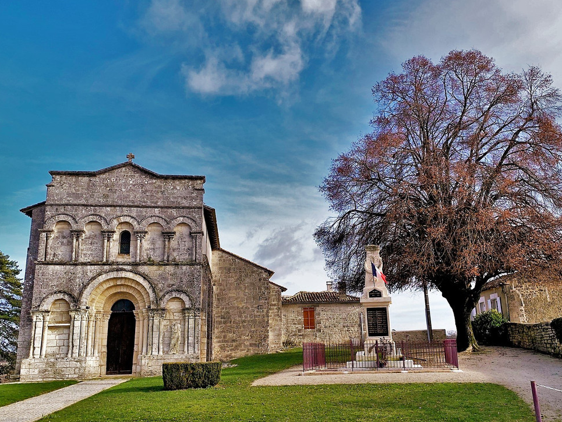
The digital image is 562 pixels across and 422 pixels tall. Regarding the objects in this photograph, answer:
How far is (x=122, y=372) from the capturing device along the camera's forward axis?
2104cm

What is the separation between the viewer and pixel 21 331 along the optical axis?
823 inches

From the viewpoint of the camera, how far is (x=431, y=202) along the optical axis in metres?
20.0

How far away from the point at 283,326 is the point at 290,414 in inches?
847

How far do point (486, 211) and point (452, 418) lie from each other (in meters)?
10.7

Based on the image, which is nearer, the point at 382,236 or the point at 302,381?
the point at 302,381

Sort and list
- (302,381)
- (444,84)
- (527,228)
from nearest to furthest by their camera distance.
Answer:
1. (302,381)
2. (527,228)
3. (444,84)

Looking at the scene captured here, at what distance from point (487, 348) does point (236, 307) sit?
1414cm

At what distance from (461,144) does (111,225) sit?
678 inches

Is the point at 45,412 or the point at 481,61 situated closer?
the point at 45,412

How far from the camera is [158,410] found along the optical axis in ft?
34.7

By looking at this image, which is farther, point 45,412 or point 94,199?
point 94,199

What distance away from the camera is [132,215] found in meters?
22.2

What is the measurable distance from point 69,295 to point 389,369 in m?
14.5

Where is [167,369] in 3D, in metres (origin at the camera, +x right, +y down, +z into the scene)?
(-3.68, 5.14, 14.58)

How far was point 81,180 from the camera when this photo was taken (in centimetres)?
2242

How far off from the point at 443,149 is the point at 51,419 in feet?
61.4

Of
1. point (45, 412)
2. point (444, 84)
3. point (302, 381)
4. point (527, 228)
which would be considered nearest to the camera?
point (45, 412)

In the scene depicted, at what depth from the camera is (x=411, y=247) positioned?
62.4ft

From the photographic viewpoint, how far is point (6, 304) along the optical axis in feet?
96.7

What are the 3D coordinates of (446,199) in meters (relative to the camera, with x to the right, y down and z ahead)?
(7.21, -0.49, 19.30)

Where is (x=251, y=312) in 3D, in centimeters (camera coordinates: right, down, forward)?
(-177, 617, 2730)

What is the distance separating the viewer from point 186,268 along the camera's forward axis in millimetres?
21626
